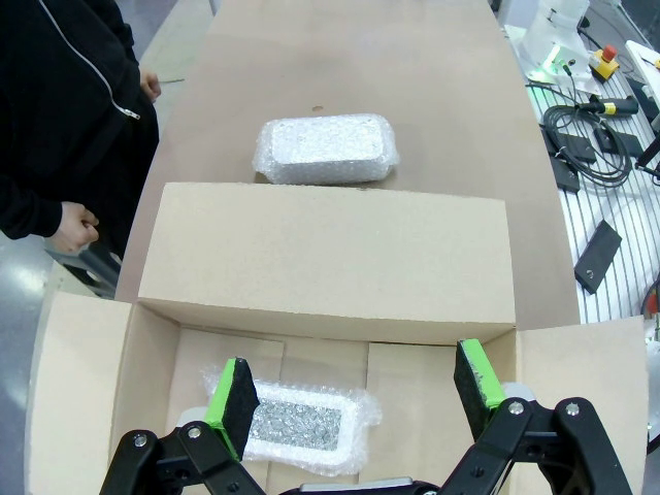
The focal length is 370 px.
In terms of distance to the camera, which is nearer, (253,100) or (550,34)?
(253,100)

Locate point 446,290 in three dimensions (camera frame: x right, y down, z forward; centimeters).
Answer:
(9.9, 3.2, 30.5)

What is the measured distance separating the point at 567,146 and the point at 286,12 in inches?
25.22

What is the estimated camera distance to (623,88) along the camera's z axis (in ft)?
2.469

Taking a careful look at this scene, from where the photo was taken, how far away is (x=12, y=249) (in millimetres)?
1533

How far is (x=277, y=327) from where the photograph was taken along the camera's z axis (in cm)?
36.0

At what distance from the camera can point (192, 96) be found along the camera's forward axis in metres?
0.550

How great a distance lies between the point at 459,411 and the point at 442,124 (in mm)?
391

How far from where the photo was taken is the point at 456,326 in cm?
31.0

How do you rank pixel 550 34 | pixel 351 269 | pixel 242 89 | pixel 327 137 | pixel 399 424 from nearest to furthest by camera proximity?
pixel 351 269 < pixel 399 424 < pixel 327 137 < pixel 242 89 < pixel 550 34

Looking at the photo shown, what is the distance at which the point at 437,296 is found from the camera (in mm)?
303

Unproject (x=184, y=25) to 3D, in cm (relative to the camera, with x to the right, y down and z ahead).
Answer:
(-103.5, -161.7, 217.2)

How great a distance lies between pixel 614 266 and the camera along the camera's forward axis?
56.6cm

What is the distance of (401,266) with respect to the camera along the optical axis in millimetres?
313

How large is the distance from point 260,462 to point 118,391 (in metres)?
0.165

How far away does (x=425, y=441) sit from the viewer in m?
0.349

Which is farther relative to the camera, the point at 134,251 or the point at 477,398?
the point at 134,251

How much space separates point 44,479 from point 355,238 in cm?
40.1

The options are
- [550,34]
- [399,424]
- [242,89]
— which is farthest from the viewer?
[550,34]

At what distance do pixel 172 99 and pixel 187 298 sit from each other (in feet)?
6.310

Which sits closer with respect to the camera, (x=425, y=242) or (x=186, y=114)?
(x=425, y=242)

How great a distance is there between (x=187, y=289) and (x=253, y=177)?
0.709 ft

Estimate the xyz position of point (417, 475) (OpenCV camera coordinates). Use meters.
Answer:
(0.092, 0.234, 0.335)
